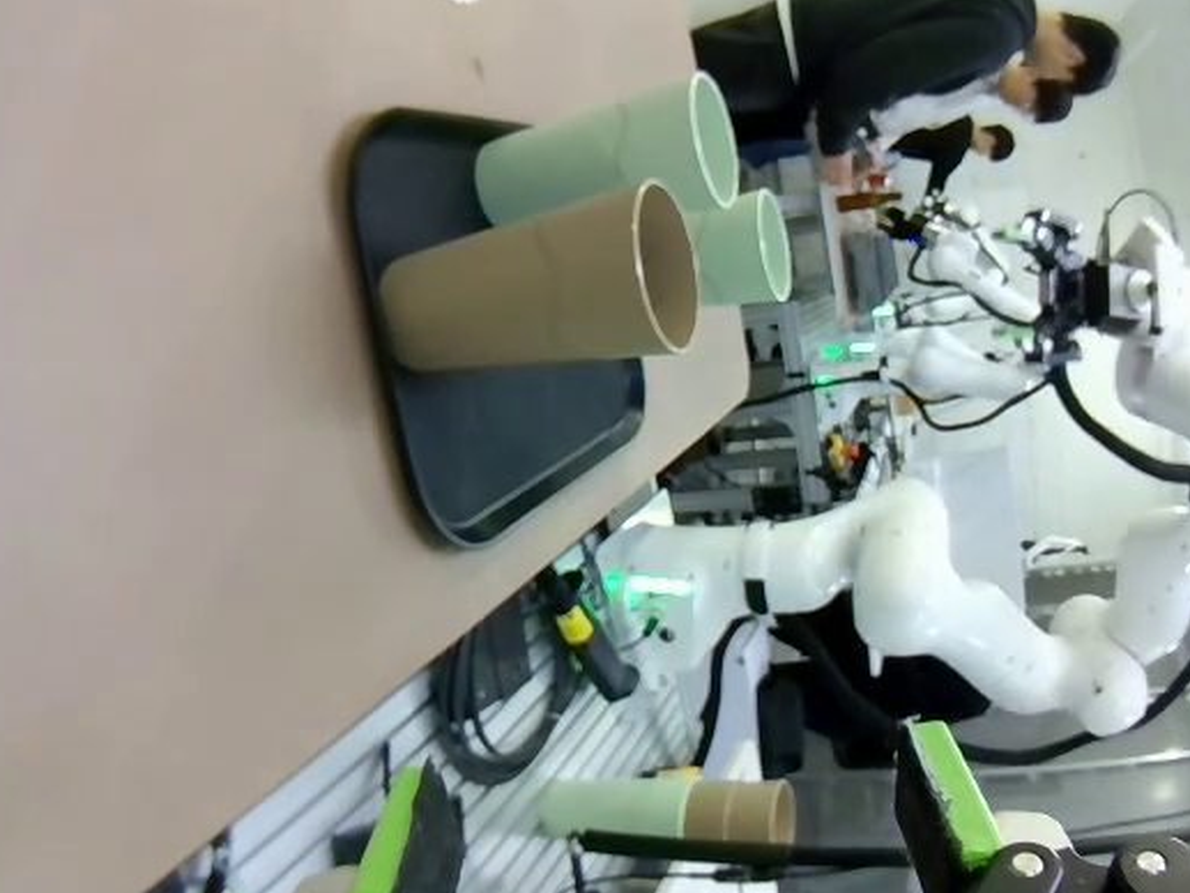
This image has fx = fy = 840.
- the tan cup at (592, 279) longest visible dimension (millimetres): 164
